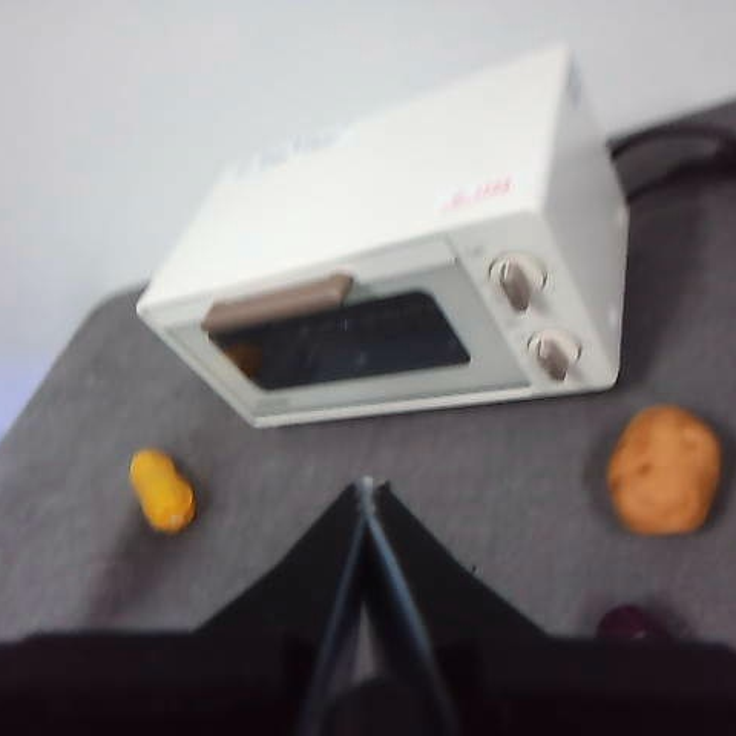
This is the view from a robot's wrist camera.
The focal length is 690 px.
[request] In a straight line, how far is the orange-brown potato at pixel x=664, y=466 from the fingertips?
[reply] I'd put it at 344mm.
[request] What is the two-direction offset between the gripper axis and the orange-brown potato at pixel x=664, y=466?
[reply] The gripper should go 180mm to the right and 139mm down.
